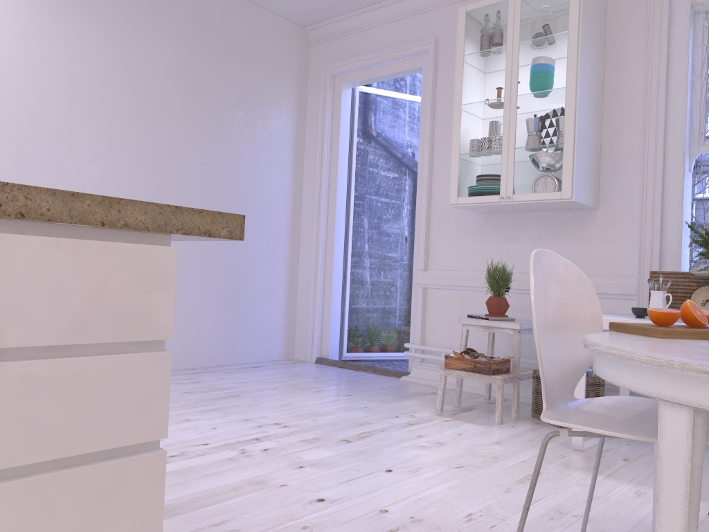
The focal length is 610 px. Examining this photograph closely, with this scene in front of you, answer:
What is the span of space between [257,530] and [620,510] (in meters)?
1.22

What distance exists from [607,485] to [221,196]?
11.3ft

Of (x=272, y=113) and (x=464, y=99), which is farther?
(x=272, y=113)

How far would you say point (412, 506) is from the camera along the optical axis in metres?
2.03

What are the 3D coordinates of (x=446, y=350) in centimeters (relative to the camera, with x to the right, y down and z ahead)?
(65, 59, 433)

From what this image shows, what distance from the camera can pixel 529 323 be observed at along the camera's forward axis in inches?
138

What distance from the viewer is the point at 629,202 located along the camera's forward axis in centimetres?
363

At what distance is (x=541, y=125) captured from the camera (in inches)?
141

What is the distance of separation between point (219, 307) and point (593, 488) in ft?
11.6

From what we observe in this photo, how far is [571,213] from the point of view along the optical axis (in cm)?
385

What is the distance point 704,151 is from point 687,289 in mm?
905

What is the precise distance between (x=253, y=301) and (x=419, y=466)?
2867mm

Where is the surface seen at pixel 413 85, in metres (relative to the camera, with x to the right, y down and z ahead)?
(0.60, -1.85, 6.31)

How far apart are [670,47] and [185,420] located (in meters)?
3.38

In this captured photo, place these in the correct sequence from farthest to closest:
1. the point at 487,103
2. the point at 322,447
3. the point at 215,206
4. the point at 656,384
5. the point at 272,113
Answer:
the point at 272,113
the point at 215,206
the point at 487,103
the point at 322,447
the point at 656,384

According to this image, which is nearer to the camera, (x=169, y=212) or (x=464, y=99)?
(x=169, y=212)

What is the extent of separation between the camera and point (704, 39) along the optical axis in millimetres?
3532

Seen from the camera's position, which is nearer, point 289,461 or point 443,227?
point 289,461

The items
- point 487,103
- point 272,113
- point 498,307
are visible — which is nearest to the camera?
point 498,307

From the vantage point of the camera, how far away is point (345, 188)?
5362 mm

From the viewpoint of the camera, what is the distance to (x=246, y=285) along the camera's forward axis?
5007 millimetres

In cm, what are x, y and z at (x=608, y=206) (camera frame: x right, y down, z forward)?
(153, -36, 371)

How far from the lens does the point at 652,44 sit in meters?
3.58
